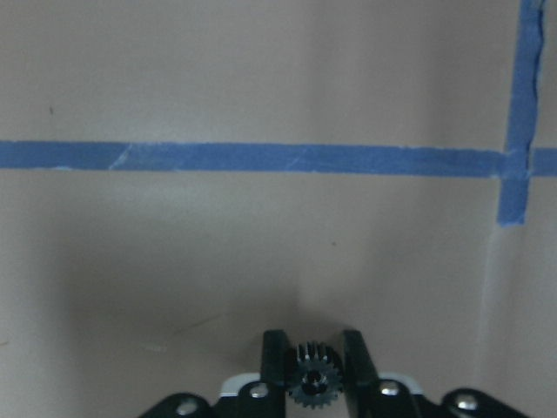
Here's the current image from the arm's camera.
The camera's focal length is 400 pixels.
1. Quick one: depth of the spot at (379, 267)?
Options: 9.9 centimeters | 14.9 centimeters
14.9 centimeters
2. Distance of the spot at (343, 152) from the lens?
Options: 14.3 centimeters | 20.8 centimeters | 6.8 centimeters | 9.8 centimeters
14.3 centimeters
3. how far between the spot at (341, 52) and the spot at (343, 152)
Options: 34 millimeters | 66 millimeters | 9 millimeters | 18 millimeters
34 millimeters
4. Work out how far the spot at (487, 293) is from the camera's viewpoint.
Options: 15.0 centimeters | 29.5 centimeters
15.0 centimeters
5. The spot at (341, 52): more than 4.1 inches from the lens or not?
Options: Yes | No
Yes
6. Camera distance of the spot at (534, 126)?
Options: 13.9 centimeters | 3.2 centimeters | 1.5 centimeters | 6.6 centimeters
13.9 centimeters
